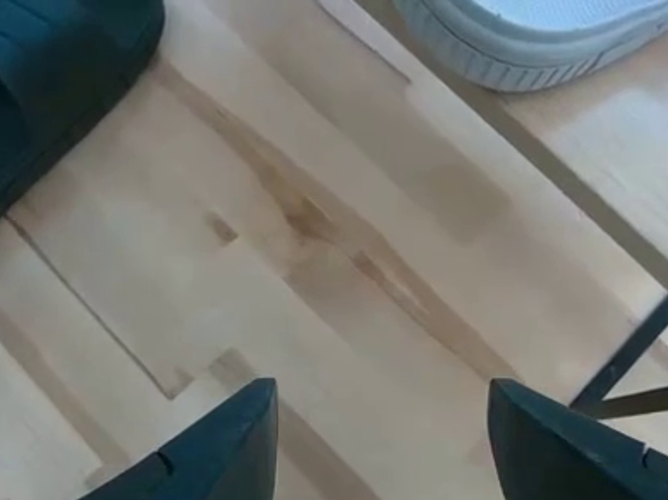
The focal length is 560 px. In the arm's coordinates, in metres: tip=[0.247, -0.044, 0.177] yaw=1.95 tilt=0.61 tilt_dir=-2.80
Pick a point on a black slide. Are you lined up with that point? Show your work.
Black slide: pixel (16, 71)
Spot straight below the gripper: (355, 435)
Offset right in the image ≈ -0.166 m
Offset up in the image ≈ 0.169 m
Image right, in the arm's axes = (cos(yaw), sin(yaw)) = (cos(1.95), sin(1.95)) = (-0.370, 0.929)
Image up, in the arm's axes = (-sin(yaw), cos(yaw)) = (-0.929, -0.370)
Move = offset right × image right + offset up × image up = -0.166 × (-0.370, 0.929) + 0.169 × (-0.929, -0.370) = (-0.096, -0.217) m
Target = tip + move = (0.247, -0.044) + (-0.096, -0.217) = (0.151, -0.261) m
Distance to move = √((-0.096)² + (-0.217)²) = 0.237 m
Lined up (within 0.02 m)? 0.237 ≥ 0.02, so no
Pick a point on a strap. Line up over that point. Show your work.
Strap: pixel (35, 42)
Spot straight below the gripper: (355, 435)
Offset right in the image ≈ -0.162 m
Offset up in the image ≈ 0.188 m
Image right, in the arm's axes = (cos(yaw), sin(yaw)) = (cos(1.95), sin(1.95)) = (-0.370, 0.929)
Image up, in the arm's axes = (-sin(yaw), cos(yaw)) = (-0.929, -0.370)
Move = offset right × image right + offset up × image up = -0.162 × (-0.370, 0.929) + 0.188 × (-0.929, -0.370) = (-0.115, -0.220) m
Target = tip + move = (0.247, -0.044) + (-0.115, -0.220) = (0.132, -0.264) m
Distance to move = √((-0.115)² + (-0.220)²) = 0.248 m
Already lined up (within 0.02 m)? 0.248 ≥ 0.02, so no
